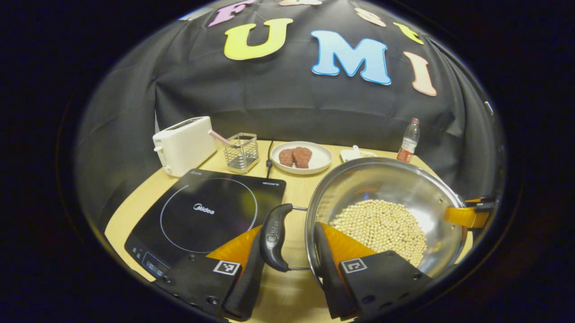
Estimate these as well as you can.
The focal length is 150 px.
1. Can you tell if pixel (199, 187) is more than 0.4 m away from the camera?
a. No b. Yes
a.
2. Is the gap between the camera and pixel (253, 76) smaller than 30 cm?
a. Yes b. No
b.
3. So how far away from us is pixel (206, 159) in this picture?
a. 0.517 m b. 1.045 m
a.
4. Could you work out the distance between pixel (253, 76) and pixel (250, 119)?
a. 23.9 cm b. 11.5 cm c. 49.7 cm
a.
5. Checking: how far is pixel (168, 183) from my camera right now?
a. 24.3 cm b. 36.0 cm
b.
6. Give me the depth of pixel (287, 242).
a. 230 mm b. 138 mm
a.
